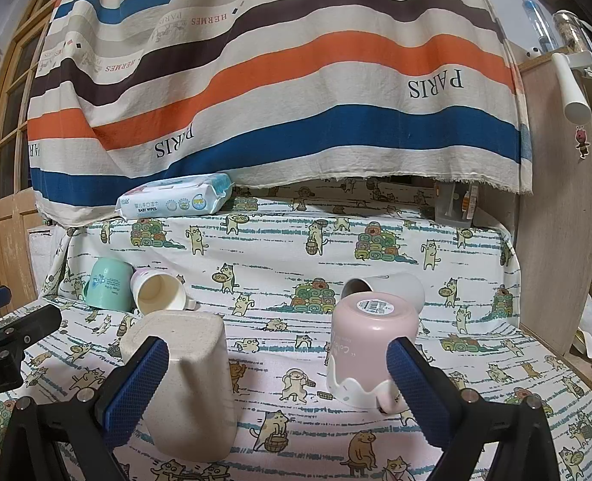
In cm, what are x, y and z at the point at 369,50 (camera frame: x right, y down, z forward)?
(12.1, -30.4, 32.9)

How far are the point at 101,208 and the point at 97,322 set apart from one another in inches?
9.52

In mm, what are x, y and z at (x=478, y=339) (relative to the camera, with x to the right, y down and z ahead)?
(272, 137, 300)

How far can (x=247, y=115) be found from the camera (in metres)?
0.421

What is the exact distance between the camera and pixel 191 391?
12.5cm

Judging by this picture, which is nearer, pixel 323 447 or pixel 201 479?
pixel 201 479

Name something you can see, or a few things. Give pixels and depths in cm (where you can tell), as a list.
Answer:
- beige square cup (188, 376): 12.3 cm
- grey-white cup (385, 288)
- pink cup (368, 346): 19.6 cm
- mint mug (107, 284): 35.0 cm

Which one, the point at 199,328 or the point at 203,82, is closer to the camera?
the point at 199,328

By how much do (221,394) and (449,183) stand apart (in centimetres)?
43.9

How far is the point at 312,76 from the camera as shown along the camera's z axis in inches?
14.64

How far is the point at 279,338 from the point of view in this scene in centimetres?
32.6

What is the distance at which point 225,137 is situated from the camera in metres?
0.445

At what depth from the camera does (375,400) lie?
198mm

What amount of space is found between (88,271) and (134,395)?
0.530 metres

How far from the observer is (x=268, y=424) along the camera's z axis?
18.2 cm

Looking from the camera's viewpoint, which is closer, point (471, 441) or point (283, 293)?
point (471, 441)

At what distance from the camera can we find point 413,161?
1.335 ft

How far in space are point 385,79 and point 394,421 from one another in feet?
1.469
